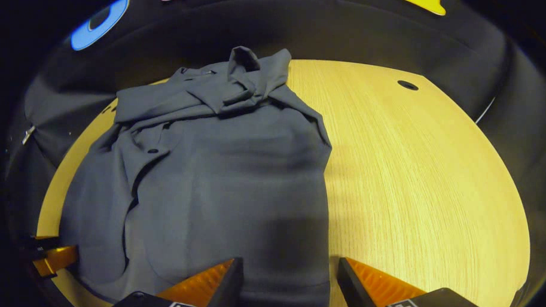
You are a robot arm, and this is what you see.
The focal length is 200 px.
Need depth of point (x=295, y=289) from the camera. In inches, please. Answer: ~4.1 inches
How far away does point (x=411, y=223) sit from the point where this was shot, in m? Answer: ~0.136 meters
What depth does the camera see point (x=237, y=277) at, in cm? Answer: ~10.7 centimeters
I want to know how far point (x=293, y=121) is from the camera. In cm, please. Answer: ~23.8 centimeters
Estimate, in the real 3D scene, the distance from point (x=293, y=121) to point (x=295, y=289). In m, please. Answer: ~0.205 meters
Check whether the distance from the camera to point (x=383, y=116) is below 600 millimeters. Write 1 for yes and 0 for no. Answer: 1
